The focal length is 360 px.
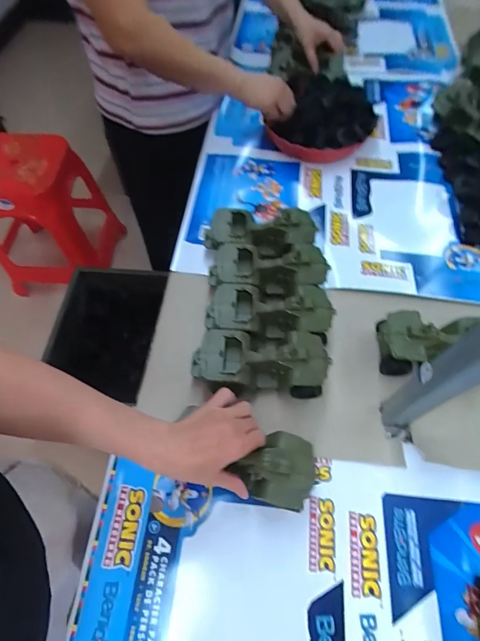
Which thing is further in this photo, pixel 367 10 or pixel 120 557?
pixel 367 10

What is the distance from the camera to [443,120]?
32.63 inches

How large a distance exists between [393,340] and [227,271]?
0.869 feet

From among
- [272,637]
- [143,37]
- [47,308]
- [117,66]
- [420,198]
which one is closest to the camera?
[272,637]

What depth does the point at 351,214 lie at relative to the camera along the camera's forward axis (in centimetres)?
71.8

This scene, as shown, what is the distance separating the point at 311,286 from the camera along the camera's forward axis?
1.818 feet

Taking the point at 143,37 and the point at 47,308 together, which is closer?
the point at 143,37

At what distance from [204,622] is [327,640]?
0.137m

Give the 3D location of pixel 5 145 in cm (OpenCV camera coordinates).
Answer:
(-71.1, -53.1, 110.4)

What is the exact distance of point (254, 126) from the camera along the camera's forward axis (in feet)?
2.795

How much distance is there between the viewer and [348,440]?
51.9cm

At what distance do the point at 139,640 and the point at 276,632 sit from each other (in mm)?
151

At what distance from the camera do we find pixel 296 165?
777 millimetres

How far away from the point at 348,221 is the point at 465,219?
219 mm

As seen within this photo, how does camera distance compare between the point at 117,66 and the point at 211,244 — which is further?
the point at 117,66

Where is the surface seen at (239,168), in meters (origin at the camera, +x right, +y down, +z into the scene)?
(-0.002, -0.327, 0.785)

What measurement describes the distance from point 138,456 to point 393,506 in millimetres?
330

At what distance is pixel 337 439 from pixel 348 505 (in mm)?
89

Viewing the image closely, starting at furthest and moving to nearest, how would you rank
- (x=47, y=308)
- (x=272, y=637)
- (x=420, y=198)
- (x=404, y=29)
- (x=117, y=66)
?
(x=47, y=308) > (x=404, y=29) > (x=420, y=198) > (x=117, y=66) > (x=272, y=637)

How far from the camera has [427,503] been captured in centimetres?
46.3

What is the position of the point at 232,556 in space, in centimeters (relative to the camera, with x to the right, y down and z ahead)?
(-0.9, 28.6, 44.2)

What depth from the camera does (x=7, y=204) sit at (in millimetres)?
1052

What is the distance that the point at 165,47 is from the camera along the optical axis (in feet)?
1.868
